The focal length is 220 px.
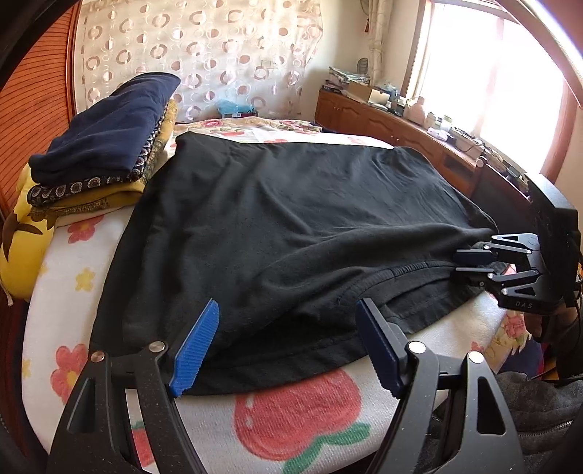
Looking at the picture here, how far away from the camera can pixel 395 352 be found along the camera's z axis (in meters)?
0.068

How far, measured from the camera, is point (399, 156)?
0.385 meters

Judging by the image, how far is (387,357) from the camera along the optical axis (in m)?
0.069

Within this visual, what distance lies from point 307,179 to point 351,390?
0.241 metres

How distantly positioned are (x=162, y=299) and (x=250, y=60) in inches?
85.17

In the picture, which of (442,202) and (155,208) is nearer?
(155,208)

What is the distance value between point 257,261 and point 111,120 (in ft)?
0.783

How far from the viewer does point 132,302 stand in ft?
0.397

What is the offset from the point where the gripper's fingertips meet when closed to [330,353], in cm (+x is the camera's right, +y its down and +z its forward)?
(2.9, 3.5, 0.1)

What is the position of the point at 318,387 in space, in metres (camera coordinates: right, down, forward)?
(0.020, 0.087, 0.118)

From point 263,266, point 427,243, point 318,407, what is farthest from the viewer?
point 427,243

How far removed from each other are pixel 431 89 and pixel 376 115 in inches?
26.00

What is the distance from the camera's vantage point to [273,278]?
15.3 cm

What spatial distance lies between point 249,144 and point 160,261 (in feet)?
0.855

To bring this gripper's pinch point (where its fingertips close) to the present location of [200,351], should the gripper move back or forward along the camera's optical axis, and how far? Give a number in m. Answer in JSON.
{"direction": "back", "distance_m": 0.048}

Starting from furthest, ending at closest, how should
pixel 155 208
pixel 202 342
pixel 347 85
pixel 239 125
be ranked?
pixel 347 85 > pixel 239 125 > pixel 155 208 > pixel 202 342

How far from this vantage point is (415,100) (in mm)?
1315

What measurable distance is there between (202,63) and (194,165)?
1928 mm

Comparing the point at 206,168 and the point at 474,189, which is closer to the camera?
the point at 206,168

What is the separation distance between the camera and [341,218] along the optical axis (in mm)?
229

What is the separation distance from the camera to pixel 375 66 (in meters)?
1.505

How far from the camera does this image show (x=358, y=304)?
10.6cm

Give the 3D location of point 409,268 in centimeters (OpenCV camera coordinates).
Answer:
(11.4, 2.1, 18.6)

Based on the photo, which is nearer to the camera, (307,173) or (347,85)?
(307,173)

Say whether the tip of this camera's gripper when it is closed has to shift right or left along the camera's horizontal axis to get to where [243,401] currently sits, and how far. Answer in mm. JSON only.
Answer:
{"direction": "left", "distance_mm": 25}

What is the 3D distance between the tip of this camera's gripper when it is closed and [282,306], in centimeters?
1.0

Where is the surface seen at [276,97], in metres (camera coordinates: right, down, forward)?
(-0.095, -1.409, 1.812)
